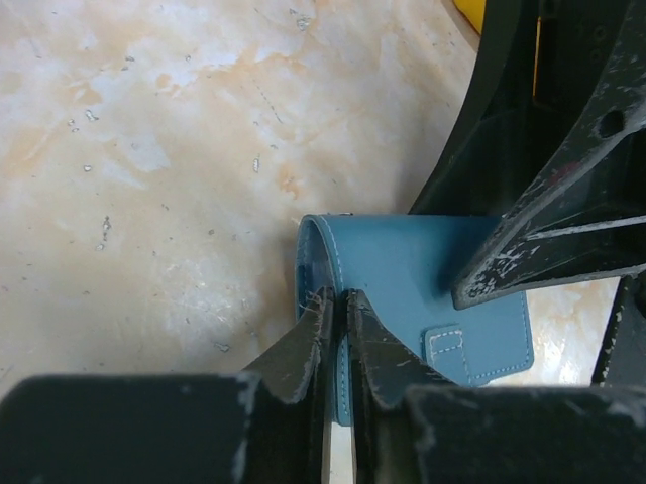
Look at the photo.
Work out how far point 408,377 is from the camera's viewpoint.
about 8.0cm
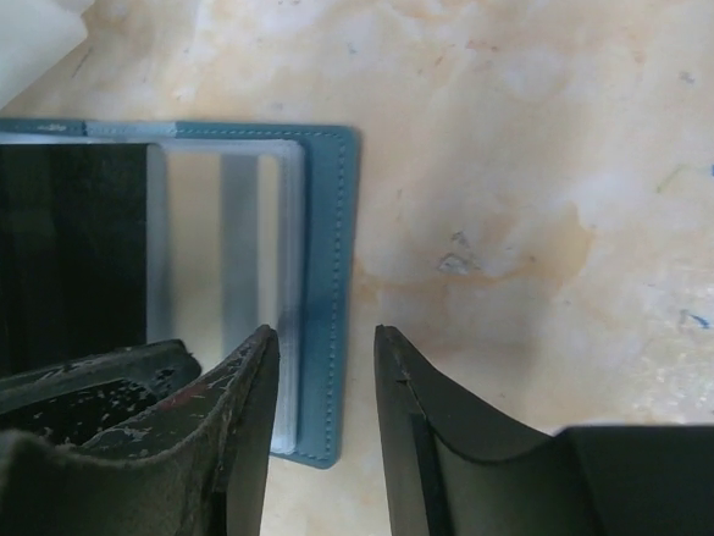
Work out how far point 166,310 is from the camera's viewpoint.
about 16.5cm
